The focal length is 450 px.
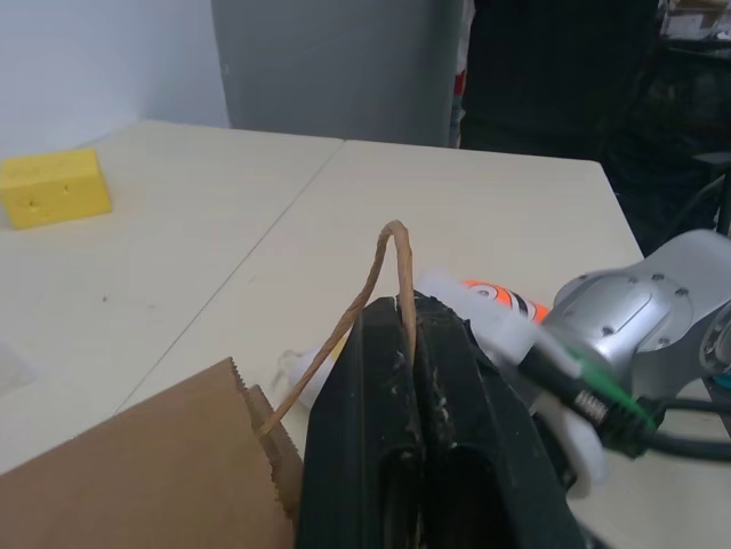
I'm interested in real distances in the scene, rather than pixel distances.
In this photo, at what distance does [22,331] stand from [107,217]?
0.652 ft

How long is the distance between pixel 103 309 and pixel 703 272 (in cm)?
44.8

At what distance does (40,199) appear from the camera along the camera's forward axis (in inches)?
20.59

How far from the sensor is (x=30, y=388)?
0.34 metres

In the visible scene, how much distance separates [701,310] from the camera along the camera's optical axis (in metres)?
0.20

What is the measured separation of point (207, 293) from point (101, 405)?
0.14 m

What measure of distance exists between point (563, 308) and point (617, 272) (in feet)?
0.12

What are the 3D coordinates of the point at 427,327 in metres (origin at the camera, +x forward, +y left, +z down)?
(0.074, -0.010, 0.009)

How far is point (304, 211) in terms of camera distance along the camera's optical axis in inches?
22.29

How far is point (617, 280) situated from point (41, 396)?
0.39 m

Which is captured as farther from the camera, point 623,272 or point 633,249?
point 633,249

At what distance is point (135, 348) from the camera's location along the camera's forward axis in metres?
0.37

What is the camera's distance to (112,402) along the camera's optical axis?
32.5cm

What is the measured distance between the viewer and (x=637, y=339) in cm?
20.0

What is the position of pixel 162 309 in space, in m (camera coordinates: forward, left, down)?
(0.412, 0.186, 0.031)

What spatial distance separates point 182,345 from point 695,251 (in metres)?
0.35

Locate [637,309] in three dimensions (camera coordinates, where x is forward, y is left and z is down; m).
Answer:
(0.207, -0.124, 0.016)

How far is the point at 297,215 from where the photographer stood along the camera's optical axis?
1.820 feet

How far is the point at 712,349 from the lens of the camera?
8.30 inches
